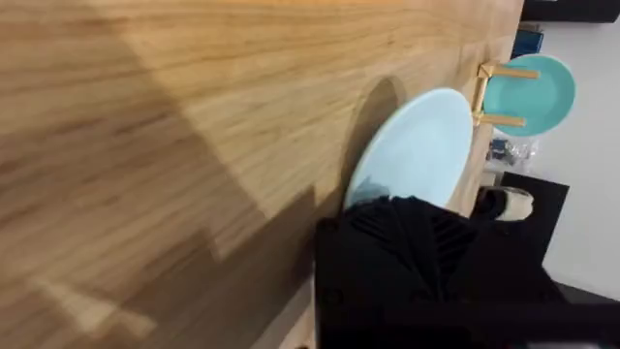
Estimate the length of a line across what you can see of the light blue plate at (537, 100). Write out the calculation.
True size: about 9.0 cm
Opposite edges: (514, 77), (557, 124)
Size in the image = sqrt((557 - 514)^2 + (124 - 77)^2) = 64 px
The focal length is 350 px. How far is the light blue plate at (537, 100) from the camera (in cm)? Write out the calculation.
Distance = focal length * true size / size in the image = 350 * 9.0 / 64 = 49.2 cm
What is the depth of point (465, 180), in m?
0.696
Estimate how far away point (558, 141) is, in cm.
202.3
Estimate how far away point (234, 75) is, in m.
0.099
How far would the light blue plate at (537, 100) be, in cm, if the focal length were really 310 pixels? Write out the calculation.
Distance = focal length * true size / size in the image = 310 * 9.0 / 64 = 43.6 cm
